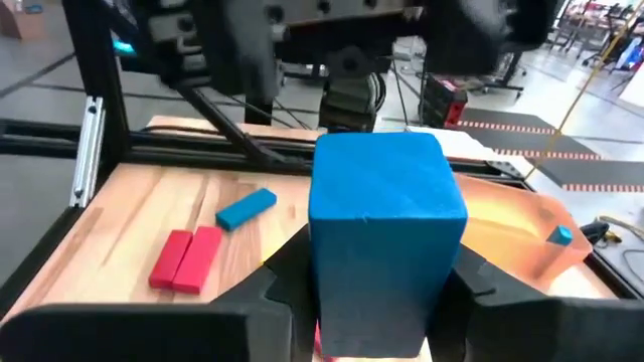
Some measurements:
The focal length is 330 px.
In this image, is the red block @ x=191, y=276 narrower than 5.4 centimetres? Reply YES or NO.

YES

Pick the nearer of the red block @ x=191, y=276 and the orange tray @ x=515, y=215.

The red block

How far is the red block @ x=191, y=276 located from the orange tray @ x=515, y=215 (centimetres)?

49.1 centimetres

